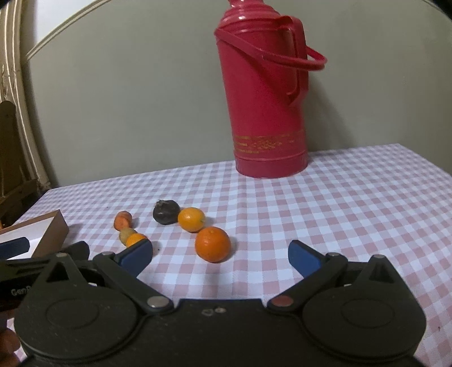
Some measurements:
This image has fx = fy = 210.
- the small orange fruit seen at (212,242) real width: 37 mm
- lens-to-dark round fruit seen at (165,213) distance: 292 mm
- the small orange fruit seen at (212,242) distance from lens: 208 mm
